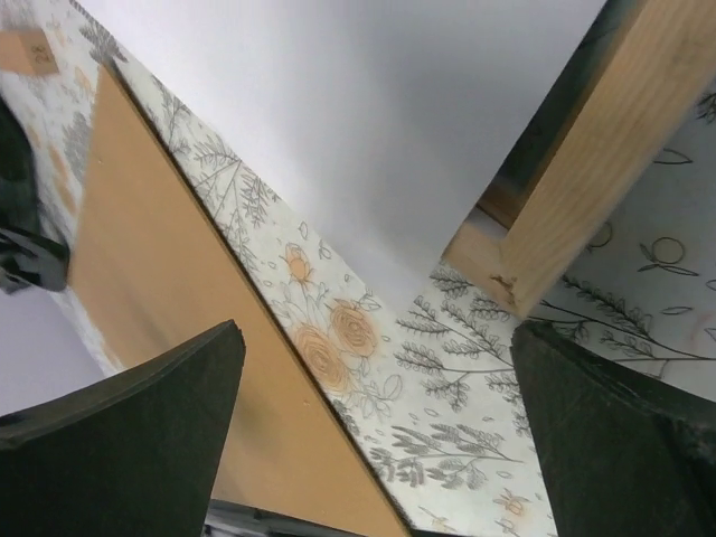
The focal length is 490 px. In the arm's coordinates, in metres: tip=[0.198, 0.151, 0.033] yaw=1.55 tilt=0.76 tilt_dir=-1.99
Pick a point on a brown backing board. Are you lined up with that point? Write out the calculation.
Brown backing board: pixel (161, 284)
Going straight down, the gripper lands at: (436, 289)
Gap right in the image ≈ -0.235 m
Gap up in the image ≈ -0.103 m
Image right, in the arm's axes = (cos(yaw), sin(yaw)) = (cos(1.55), sin(1.55)) = (0.021, 1.000)
Image up, in the arm's axes = (-sin(yaw), cos(yaw)) = (-1.000, 0.021)
Move = gap right × image right + gap up × image up = -0.235 × (0.021, 1.000) + (-0.103) × (-1.000, 0.021) = (0.098, -0.237) m
New position = tip + move = (0.198, 0.151) + (0.098, -0.237) = (0.296, -0.086) m
Length of the move = √(0.098² + (-0.237)²) = 0.256 m
Lined up (within 0.02 m)? 0.256 ≥ 0.02, so no
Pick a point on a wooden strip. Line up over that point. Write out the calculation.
Wooden strip: pixel (681, 36)
Going straight down, the gripper lands at: (436, 289)
Gap right in the image ≈ 0.056 m
Gap up in the image ≈ 0.087 m
Image right, in the arm's axes = (cos(yaw), sin(yaw)) = (cos(1.55), sin(1.55)) = (0.021, 1.000)
Image up, in the arm's axes = (-sin(yaw), cos(yaw)) = (-1.000, 0.021)
Move = gap right × image right + gap up × image up = 0.056 × (0.021, 1.000) + 0.087 × (-1.000, 0.021) = (-0.086, 0.058) m
New position = tip + move = (0.198, 0.151) + (-0.086, 0.058) = (0.112, 0.209) m
Length of the move = √((-0.086)² + 0.058²) = 0.104 m
Lined up already (within 0.02 m)? 0.104 ≥ 0.02, so no
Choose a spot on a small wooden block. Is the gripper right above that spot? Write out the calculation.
Small wooden block: pixel (19, 49)
Going straight down, the gripper lands at: (436, 289)
Gap right in the image ≈ -0.301 m
Gap up in the image ≈ 0.051 m
Image right, in the arm's axes = (cos(yaw), sin(yaw)) = (cos(1.55), sin(1.55)) = (0.021, 1.000)
Image up, in the arm's axes = (-sin(yaw), cos(yaw)) = (-1.000, 0.021)
Move = gap right × image right + gap up × image up = -0.301 × (0.021, 1.000) + 0.051 × (-1.000, 0.021) = (-0.057, -0.300) m
New position = tip + move = (0.198, 0.151) + (-0.057, -0.300) = (0.141, -0.149) m
Length of the move = √((-0.057)² + (-0.300)²) = 0.305 m
Lined up (within 0.02 m)? 0.305 ≥ 0.02, so no
